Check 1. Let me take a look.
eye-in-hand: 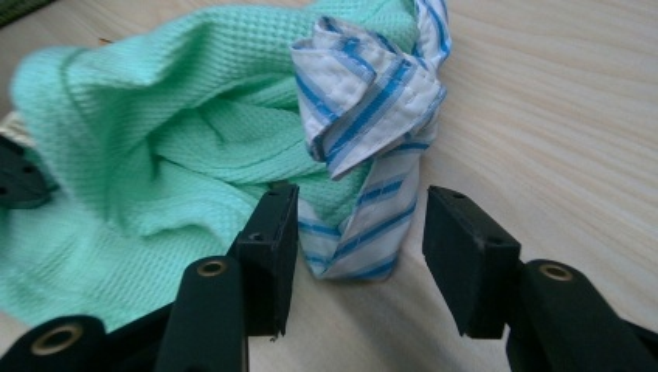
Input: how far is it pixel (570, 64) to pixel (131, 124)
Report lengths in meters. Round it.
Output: 0.20 metres
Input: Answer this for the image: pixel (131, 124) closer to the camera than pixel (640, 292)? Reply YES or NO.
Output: NO
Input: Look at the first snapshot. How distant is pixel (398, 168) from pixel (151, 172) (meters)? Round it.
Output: 0.11 metres
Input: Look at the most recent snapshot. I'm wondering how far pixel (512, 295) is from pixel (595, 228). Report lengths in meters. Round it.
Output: 0.08 metres
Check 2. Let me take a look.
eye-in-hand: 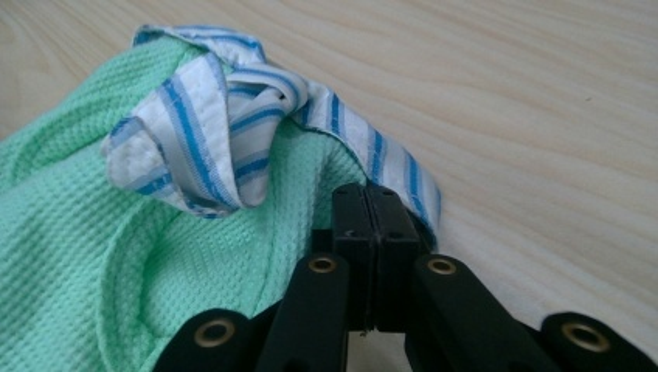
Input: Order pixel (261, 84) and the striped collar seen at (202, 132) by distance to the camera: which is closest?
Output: The striped collar seen at (202, 132)
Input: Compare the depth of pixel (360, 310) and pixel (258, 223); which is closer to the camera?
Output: Pixel (360, 310)
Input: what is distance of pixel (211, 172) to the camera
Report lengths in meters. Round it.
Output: 0.08 metres
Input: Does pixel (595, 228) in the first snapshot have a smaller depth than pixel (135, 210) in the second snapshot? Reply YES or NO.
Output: NO
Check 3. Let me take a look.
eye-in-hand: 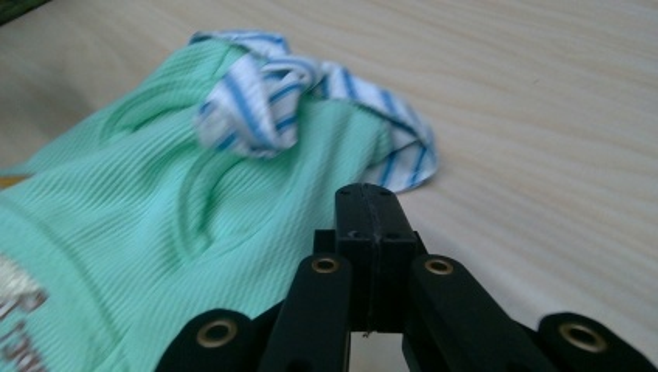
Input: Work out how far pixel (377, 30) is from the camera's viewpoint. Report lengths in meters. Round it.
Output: 0.21 metres
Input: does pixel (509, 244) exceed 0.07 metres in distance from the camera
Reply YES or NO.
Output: YES
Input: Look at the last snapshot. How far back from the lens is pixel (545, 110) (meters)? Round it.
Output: 0.16 metres
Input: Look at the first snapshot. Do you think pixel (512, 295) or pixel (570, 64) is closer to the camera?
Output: Pixel (512, 295)
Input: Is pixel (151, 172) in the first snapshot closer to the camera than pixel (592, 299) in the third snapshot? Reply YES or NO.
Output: NO
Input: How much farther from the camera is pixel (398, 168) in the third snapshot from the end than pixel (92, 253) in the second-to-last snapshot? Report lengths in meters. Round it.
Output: 0.03 metres
